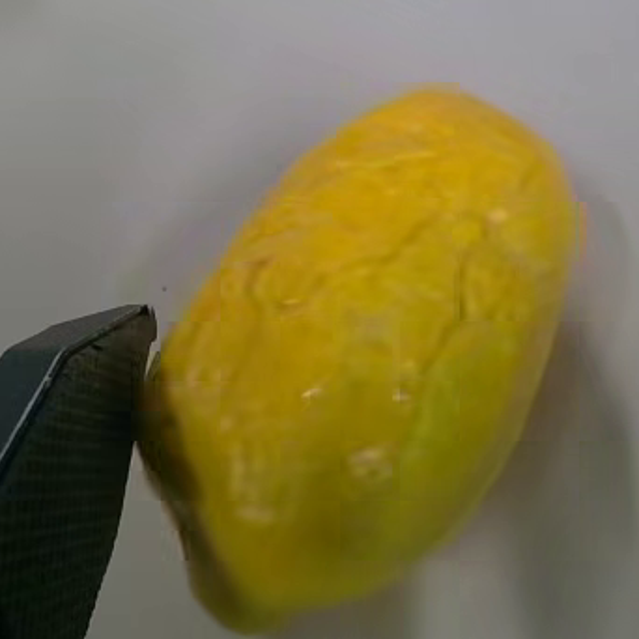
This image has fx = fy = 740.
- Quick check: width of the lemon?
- 4.2cm
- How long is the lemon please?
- 7.5cm
